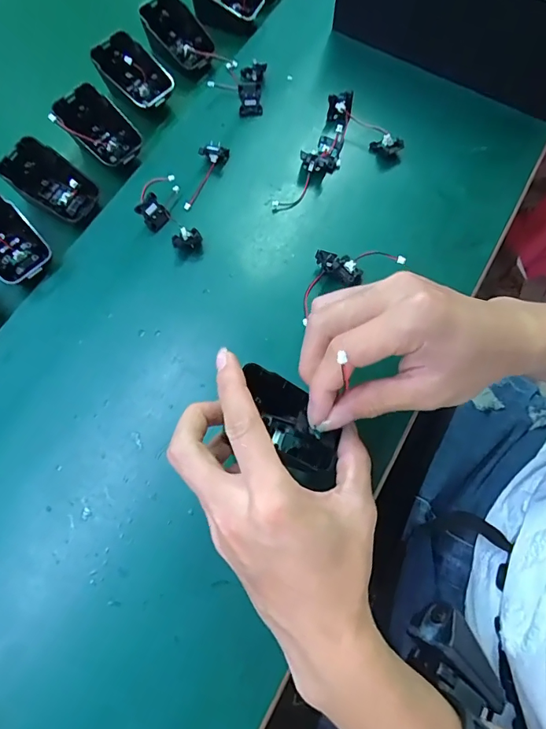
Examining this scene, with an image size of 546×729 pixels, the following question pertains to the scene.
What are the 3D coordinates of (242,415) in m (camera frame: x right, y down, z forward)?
(-0.015, 0.025, 0.219)

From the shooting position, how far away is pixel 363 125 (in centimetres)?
38.9

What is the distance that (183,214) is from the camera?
0.370 metres

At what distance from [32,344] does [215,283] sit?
0.478 feet

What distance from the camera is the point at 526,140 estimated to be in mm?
385

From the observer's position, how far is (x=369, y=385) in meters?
0.239

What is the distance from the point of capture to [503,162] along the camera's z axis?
0.378 m

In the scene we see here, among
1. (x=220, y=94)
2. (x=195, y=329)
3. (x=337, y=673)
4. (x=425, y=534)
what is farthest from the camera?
(x=220, y=94)

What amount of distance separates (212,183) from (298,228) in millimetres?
89

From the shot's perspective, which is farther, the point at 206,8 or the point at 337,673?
the point at 206,8

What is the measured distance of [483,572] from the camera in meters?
0.348

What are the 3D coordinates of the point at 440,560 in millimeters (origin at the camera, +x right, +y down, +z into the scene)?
(145, 171, 382)

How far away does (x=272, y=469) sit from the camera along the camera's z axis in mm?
209

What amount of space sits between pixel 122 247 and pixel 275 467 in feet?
0.800

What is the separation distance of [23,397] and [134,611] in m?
0.167

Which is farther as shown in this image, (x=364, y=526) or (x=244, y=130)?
(x=244, y=130)

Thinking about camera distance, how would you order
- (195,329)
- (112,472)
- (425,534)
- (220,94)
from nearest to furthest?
(112,472), (195,329), (425,534), (220,94)

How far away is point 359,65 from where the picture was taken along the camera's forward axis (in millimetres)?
429

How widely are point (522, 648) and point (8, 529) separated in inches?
13.99

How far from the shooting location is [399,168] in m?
0.388

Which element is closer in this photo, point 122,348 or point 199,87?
point 122,348

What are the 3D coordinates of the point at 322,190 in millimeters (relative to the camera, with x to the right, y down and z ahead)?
(44, -155, 391)
